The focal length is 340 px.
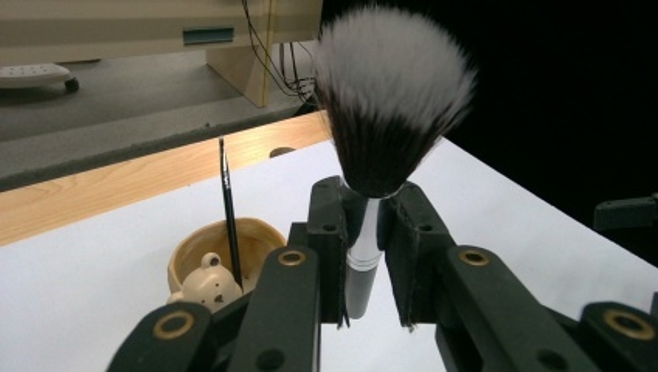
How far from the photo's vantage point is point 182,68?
193.3 cm

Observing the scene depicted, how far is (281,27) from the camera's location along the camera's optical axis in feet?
5.161

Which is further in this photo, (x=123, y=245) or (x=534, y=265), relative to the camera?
(x=534, y=265)

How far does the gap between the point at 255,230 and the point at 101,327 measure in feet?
0.432

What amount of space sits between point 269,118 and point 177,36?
551 mm

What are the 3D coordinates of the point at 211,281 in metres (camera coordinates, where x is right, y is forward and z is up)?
(-0.062, 0.177, -0.050)

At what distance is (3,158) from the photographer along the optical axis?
1.173 m

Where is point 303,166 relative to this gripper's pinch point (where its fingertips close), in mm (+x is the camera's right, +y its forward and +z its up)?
(-43, 319, 33)

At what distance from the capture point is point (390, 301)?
0.307 meters

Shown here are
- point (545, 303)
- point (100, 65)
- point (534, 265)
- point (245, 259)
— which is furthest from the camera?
point (100, 65)

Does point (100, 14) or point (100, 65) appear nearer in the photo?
point (100, 14)

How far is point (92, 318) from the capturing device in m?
0.246

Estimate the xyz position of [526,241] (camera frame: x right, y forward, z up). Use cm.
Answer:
(23.9, 40.6, -6.6)

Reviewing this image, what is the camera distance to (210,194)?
1.196 ft

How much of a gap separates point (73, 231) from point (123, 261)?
5.8 cm

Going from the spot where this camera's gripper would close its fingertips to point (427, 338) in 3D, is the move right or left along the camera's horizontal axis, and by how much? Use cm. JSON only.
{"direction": "right", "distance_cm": 7.4}

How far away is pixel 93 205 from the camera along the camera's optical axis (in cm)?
34.8

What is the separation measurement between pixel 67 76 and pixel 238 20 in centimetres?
79.3

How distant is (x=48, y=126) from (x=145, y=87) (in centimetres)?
48.3

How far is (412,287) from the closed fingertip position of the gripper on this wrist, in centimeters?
3.9

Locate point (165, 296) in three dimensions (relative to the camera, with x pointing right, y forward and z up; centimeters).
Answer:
(-13.2, 26.9, -8.9)

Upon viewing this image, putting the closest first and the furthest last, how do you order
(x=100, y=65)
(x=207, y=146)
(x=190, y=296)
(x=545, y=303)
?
1. (x=190, y=296)
2. (x=545, y=303)
3. (x=207, y=146)
4. (x=100, y=65)

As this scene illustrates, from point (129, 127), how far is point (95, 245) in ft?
4.412

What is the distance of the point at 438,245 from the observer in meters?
0.077

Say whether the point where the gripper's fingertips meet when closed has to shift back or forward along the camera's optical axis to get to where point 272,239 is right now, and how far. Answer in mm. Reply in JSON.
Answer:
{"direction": "forward", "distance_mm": 131}

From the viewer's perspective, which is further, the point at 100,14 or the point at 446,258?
the point at 100,14

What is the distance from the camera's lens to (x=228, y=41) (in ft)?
4.733
